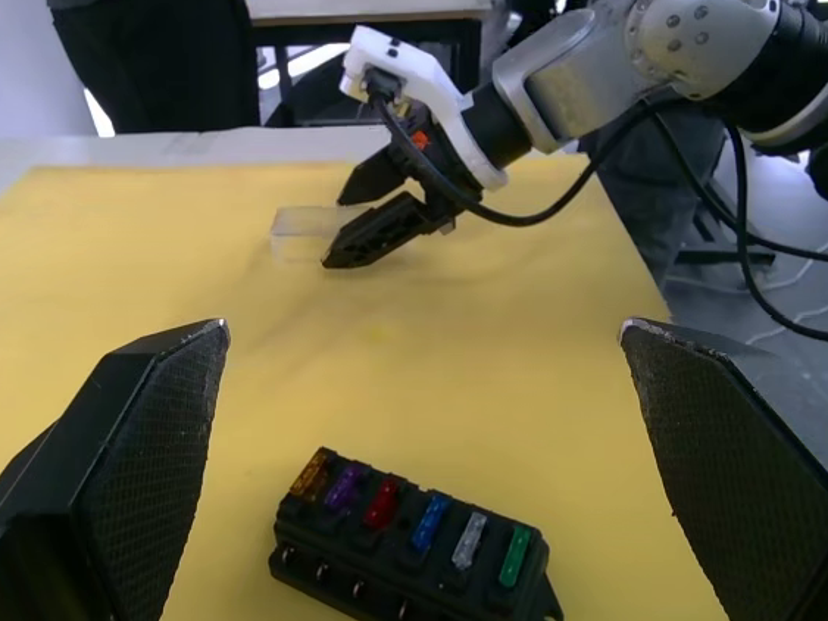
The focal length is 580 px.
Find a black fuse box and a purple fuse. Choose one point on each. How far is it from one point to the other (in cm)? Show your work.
Black fuse box: at (425, 565), depth ≈ 19.1 cm
Purple fuse: at (341, 492), depth ≈ 21.3 cm
Difference across the image ≈ 3.3 cm
Depth difference = 21.3 - 19.1 = 2.2 cm
Straight-line distance = sqrt(difference across the image^2 + depth difference^2) = sqrt(3.3^2 + 2.2^2) = 4.0 cm
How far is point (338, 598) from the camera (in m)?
0.205
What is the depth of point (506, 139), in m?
0.319
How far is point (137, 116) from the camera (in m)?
0.910
